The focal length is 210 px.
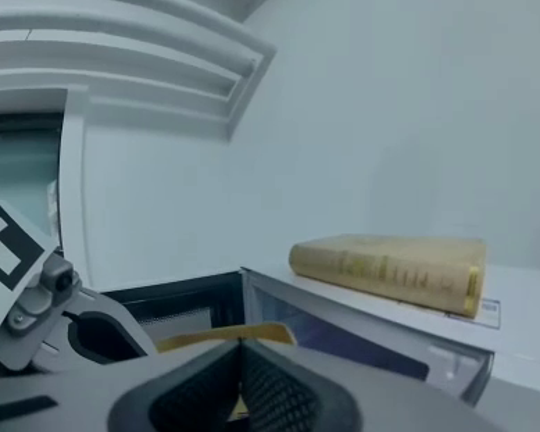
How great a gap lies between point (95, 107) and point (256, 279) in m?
1.27

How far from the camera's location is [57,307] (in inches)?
4.04

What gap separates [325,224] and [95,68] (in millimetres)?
1521

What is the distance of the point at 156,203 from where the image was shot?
1084mm

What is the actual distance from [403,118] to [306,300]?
2.503ft

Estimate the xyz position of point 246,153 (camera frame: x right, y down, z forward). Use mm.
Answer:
(-143, -394, 1287)

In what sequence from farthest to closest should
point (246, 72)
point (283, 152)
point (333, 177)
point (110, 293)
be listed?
point (246, 72) > point (283, 152) > point (333, 177) > point (110, 293)

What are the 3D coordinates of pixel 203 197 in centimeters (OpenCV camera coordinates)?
(-42.0, -11.9, 128.2)

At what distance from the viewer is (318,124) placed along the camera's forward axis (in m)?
0.92

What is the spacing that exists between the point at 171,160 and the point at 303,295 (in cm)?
118.6

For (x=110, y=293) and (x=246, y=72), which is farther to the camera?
(x=246, y=72)

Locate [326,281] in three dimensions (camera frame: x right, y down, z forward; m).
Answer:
(0.071, 0.079, 0.248)

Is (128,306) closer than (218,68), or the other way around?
(128,306)

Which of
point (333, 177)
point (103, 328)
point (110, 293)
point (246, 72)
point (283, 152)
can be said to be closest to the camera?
point (103, 328)

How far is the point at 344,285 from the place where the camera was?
0.23 meters

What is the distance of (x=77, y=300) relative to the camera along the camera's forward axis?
0.12m

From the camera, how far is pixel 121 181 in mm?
957

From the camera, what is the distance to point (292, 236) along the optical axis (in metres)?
1.05

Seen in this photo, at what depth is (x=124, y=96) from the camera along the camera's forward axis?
0.96 meters

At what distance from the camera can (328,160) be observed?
89.9 centimetres

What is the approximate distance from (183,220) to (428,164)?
120.7 centimetres

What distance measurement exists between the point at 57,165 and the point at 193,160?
34.46 inches

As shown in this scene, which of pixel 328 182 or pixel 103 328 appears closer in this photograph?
pixel 103 328
